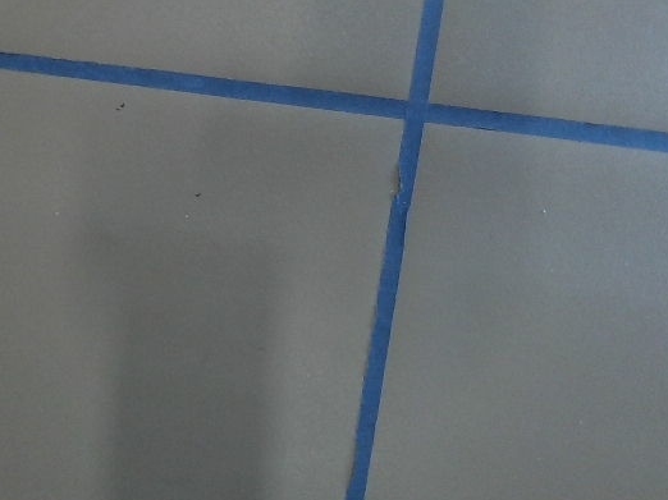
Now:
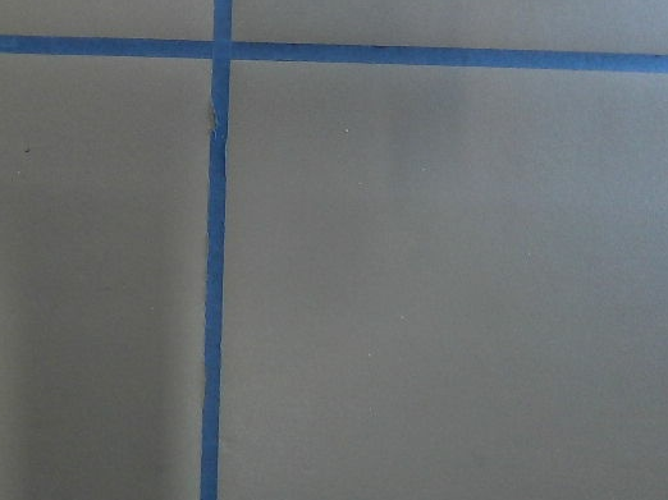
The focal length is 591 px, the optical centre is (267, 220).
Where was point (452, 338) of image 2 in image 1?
[636, 453]
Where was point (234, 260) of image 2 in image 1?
[402, 336]
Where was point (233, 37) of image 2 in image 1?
[431, 99]
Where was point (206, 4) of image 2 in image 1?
[406, 61]
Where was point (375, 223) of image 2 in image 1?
[564, 316]
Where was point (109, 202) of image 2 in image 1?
[276, 258]
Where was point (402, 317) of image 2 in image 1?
[581, 423]
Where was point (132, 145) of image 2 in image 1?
[308, 201]
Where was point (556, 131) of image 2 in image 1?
out of view
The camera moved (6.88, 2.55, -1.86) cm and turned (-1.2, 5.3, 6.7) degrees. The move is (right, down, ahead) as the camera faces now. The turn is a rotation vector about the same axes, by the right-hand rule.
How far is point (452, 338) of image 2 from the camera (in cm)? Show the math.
Same point in image 1: (636, 453)
Lens distortion: small
Corrected for the turn = (636, 453) rotated by (1.2, -5.3, -6.7) degrees = (584, 388)
Parallax in x = 584 - 452 = 132 px
Pixels from centre = 584 - 267 = 317 px
Depth = (focal length · move right - pixels from centre · move ahead) / parallax = (591 · 6.88 - 317 · (-1.86)) / 132 = (4066.08 - (-589.62)) / 132 = 4655.7 / 132 = 35.3 cm
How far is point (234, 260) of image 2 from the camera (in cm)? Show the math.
Same point in image 1: (402, 336)
Lens distortion: small
Corrected for the turn = (402, 336) rotated by (1.2, -5.3, -6.7) degrees = (357, 308)
Parallax in x = 357 - 234 = 123 px
Pixels from centre = 357 - 267 = 90 px
Depth = (focal length · move right - pixels from centre · move ahead) / parallax = (591 · 6.88 - 90 · (-1.86)) / 123 = (4066.08 - (-167.4)) / 123 = 4233.48 / 123 = 34.4 cm
